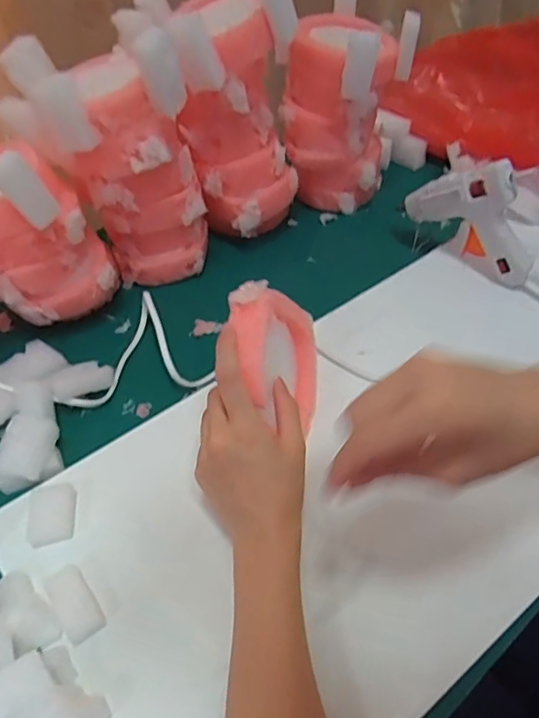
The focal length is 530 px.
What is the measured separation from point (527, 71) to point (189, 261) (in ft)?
1.435

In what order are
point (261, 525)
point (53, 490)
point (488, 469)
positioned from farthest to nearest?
point (53, 490) > point (261, 525) > point (488, 469)

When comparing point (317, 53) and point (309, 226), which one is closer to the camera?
point (317, 53)

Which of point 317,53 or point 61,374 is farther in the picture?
point 317,53

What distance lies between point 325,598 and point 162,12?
19.99 inches

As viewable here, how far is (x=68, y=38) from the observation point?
666 mm

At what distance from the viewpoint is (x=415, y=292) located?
1.704ft

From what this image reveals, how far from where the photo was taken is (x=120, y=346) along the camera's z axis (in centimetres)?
53.0

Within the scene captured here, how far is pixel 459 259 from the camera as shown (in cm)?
54.7

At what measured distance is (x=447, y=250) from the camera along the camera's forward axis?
0.555 metres

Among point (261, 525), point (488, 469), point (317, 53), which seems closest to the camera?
point (488, 469)

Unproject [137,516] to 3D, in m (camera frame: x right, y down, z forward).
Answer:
(-0.095, 0.117, 0.386)

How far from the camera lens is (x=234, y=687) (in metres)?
0.267

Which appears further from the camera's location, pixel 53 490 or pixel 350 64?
pixel 350 64

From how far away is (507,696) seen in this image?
0.462m

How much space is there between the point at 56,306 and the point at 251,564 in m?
0.318

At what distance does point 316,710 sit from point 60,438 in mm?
294

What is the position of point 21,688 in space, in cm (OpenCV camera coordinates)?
(-13.9, 18.7, 29.3)

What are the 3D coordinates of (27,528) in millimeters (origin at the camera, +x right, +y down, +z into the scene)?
(-169, 122, 384)

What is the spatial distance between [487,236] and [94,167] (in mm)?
353

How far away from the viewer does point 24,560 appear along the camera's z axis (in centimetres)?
37.1

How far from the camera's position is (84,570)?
1.194 feet

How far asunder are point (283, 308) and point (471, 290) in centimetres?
23.7
